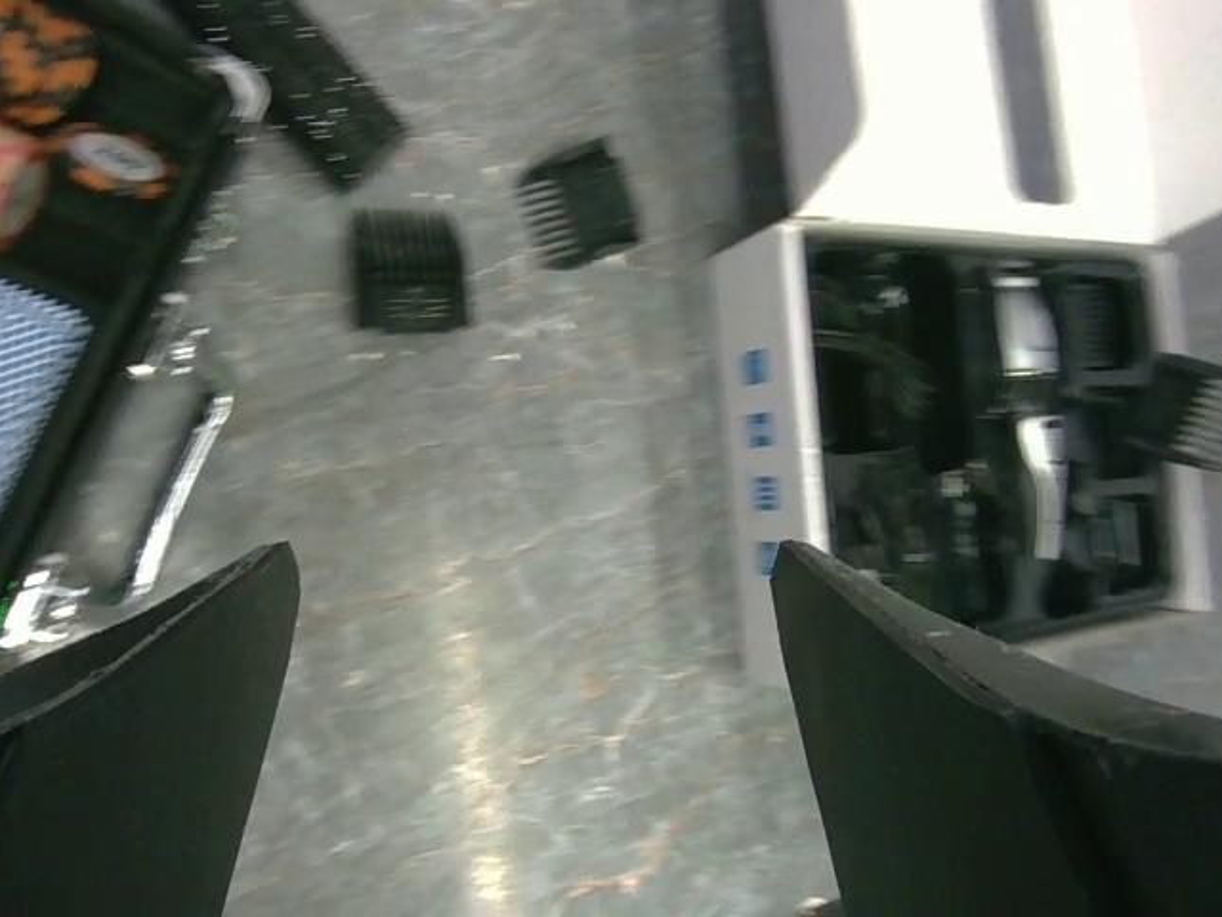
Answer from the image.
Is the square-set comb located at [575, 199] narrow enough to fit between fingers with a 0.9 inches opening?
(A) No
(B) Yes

A

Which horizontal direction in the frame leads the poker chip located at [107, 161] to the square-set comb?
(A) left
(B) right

B

